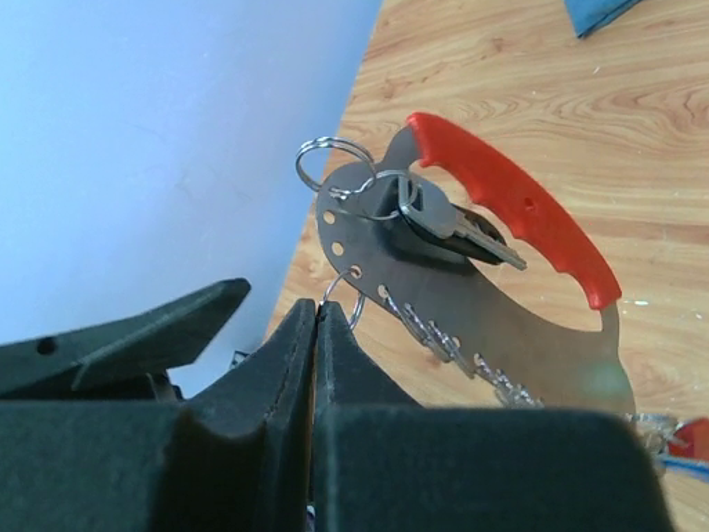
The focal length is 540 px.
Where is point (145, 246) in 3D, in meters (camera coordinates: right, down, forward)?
(-0.295, -0.027, 0.751)

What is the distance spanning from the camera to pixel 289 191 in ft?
2.808

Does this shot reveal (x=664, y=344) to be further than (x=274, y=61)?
No

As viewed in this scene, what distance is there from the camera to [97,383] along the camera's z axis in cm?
22.1

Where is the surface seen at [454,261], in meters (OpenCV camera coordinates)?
(0.034, -0.002, 0.184)

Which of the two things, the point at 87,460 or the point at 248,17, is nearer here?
the point at 87,460

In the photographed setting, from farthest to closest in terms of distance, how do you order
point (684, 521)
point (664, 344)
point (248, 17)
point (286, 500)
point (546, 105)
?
point (248, 17)
point (546, 105)
point (664, 344)
point (684, 521)
point (286, 500)

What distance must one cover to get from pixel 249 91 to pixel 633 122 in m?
0.549

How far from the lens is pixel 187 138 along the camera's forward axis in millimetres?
759

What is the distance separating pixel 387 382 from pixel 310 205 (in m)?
0.802

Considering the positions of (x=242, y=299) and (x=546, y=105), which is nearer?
(x=242, y=299)

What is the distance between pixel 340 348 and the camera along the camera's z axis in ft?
0.349

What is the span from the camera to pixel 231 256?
821 mm

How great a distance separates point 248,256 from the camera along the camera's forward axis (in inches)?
32.91

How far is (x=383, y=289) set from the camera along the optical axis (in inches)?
6.60

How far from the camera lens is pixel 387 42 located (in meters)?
0.781

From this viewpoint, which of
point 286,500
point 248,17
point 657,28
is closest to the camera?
point 286,500

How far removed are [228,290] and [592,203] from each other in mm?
342

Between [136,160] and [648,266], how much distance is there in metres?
0.630

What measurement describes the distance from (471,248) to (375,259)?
1.53 inches

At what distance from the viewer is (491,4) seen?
618 mm

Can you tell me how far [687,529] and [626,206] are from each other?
0.221 meters

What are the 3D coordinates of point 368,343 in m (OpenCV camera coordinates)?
(0.015, 0.087, 0.612)
